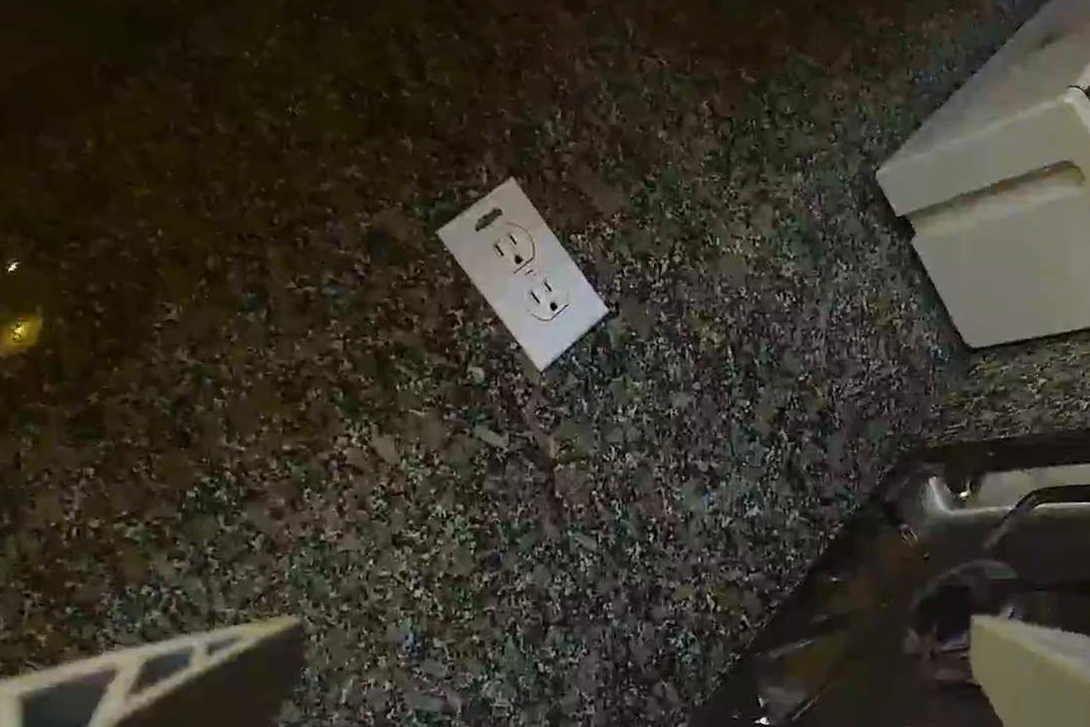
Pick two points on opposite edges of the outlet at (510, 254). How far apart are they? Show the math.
True size: about 11.1 cm
Edges: (474, 205), (574, 341)
Size in pixels = sqrt((574 - 474)^2 + (341 - 205)^2) = 169 px
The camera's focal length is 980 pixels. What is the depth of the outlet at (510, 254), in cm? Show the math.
Depth = focal length * true size / size in pixels = 980 * 11.1 / 169 = 64.4 cm
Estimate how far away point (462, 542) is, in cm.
59.9
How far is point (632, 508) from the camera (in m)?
0.663
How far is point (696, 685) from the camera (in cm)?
67.0
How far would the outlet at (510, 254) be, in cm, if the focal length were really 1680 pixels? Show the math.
Depth = focal length * true size / size in pixels = 1680 * 11.1 / 169 = 110.3 cm
